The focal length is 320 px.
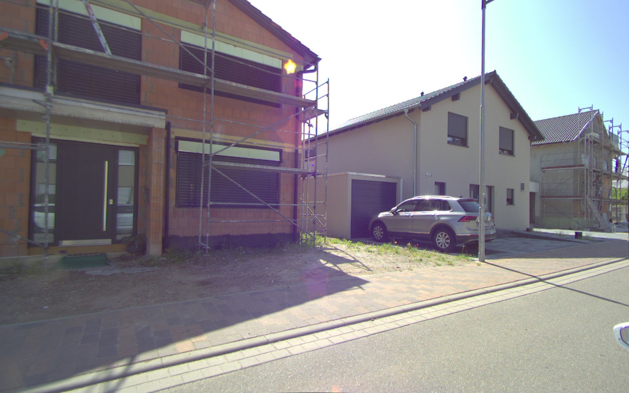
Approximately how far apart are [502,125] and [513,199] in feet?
13.0

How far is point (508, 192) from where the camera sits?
58.3ft

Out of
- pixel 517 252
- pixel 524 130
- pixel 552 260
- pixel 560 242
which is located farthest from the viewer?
pixel 524 130

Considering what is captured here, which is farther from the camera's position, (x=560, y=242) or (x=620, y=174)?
(x=620, y=174)

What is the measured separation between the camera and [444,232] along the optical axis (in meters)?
9.74

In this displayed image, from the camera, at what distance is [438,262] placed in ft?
24.5

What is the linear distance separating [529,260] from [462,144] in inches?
328

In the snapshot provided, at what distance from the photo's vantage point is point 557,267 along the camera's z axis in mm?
7361

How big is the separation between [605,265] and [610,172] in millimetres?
24741

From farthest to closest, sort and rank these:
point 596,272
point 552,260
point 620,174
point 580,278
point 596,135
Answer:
1. point 620,174
2. point 596,135
3. point 552,260
4. point 596,272
5. point 580,278

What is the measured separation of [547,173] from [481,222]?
1916 cm

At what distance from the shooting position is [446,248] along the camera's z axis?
9.72 m

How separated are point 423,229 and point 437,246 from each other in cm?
61

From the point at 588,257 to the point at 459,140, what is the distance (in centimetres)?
813

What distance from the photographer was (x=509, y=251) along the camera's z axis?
368 inches

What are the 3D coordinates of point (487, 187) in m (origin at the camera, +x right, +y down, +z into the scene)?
(8.90, -0.56, 16.80)

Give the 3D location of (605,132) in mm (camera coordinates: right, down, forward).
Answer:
(21915, -4846, 24516)

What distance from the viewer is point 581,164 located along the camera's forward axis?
2156cm

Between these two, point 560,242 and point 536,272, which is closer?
point 536,272

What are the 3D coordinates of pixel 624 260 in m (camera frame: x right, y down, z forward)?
(8.28, 1.59, 8.68)

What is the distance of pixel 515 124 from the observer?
713 inches

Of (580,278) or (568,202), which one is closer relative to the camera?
(580,278)

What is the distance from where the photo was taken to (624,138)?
2809cm
